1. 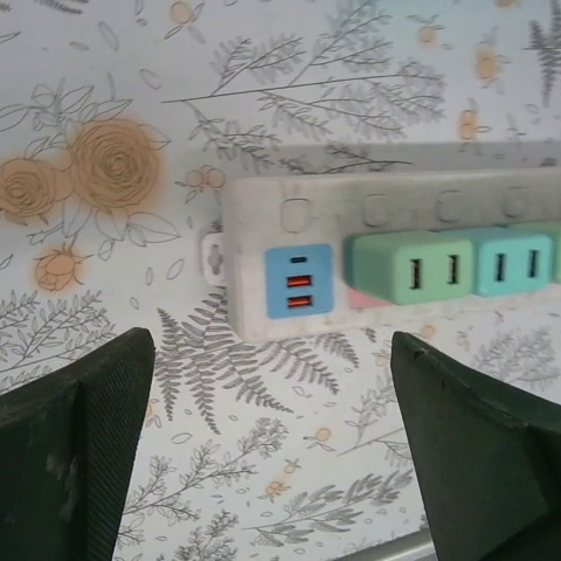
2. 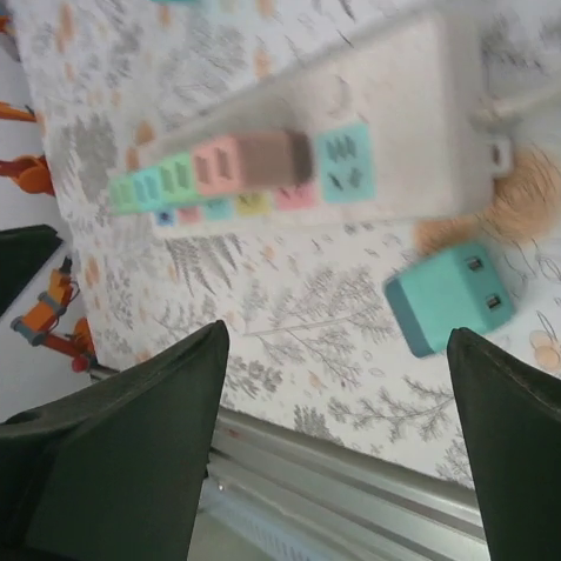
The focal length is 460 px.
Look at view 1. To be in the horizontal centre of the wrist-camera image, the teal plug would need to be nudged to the left.
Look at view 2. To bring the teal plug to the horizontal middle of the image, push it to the left.
